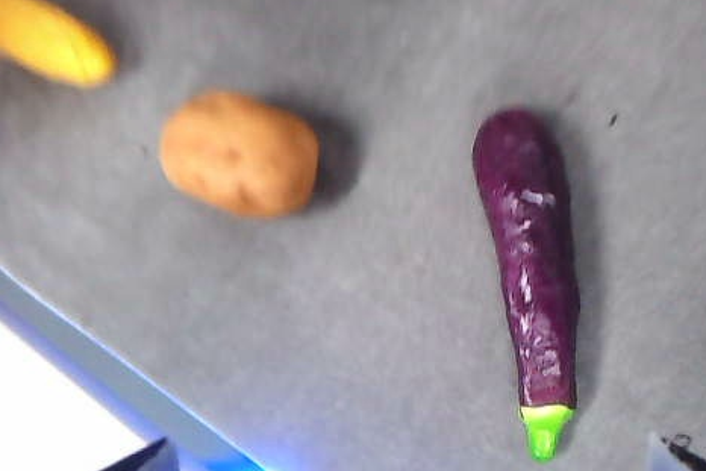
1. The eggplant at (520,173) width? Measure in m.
around 0.034 m
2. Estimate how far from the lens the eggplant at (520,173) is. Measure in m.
around 0.316 m
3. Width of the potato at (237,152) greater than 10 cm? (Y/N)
N
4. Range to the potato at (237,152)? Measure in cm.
around 34.0 cm
